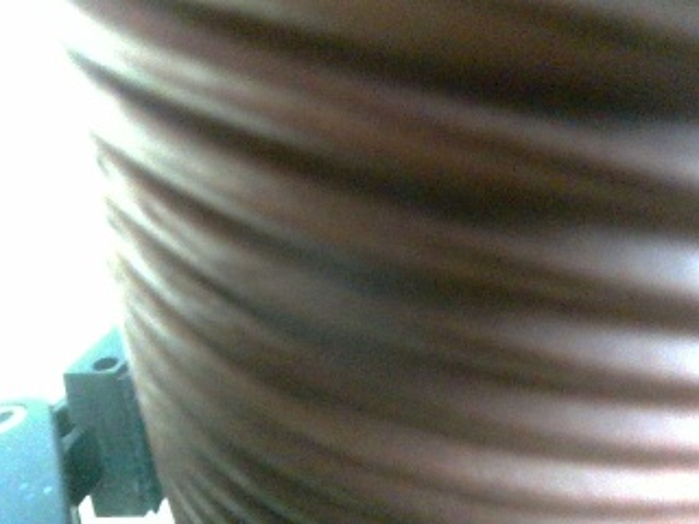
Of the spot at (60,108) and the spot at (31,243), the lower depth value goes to the spot at (31,243).
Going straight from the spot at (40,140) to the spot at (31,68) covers 0.08 meters.
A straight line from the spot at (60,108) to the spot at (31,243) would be 0.14 meters long.
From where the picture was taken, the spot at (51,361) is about 0.24 meters away.
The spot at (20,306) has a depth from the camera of 0.25 meters.
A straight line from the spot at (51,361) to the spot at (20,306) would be 0.03 meters long.
